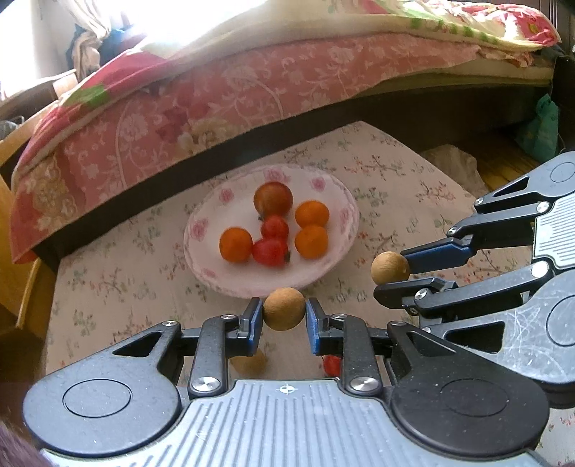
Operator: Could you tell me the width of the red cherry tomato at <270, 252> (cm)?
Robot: approx. 3.5 centimeters
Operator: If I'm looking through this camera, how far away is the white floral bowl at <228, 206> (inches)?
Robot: approx. 12.6 inches
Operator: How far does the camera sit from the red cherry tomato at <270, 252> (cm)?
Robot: approx. 24.7 centimeters
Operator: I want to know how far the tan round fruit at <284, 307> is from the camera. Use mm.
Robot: approx. 147 millimeters
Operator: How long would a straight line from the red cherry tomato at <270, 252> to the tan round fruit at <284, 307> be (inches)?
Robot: approx. 4.1 inches
